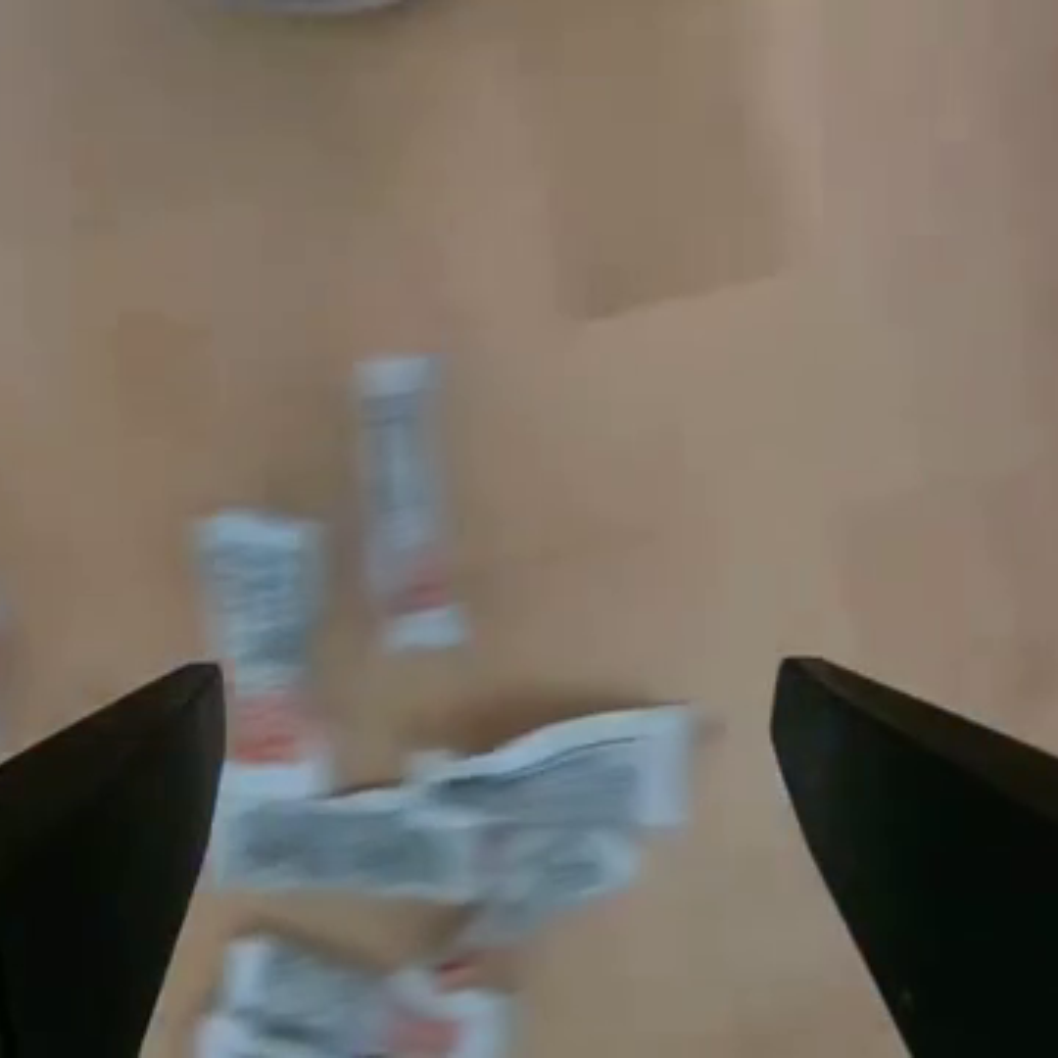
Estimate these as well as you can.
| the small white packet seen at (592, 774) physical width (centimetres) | 2 |
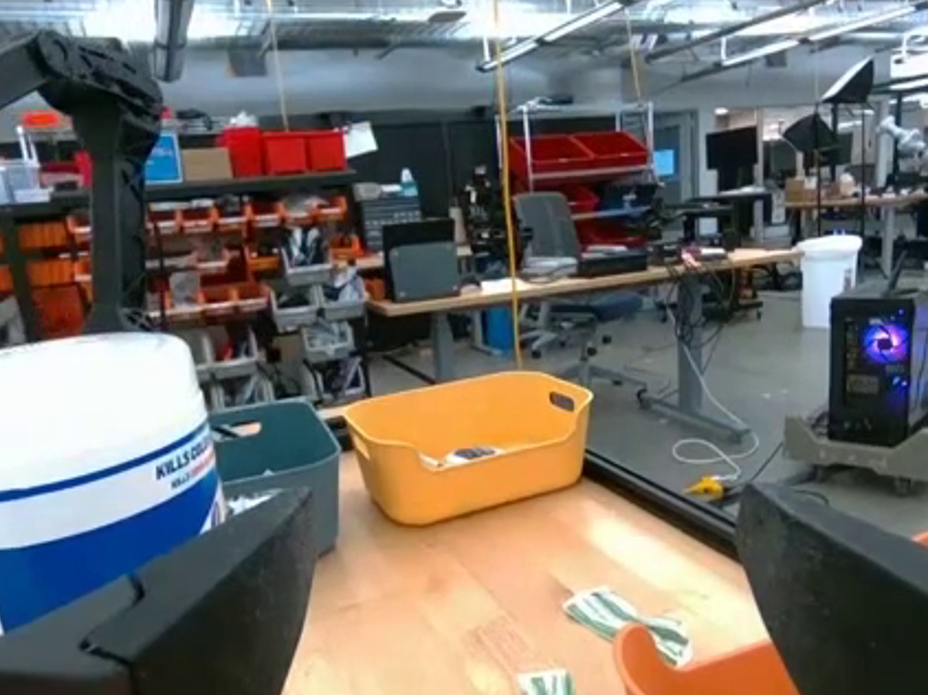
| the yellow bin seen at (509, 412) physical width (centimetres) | 19 |
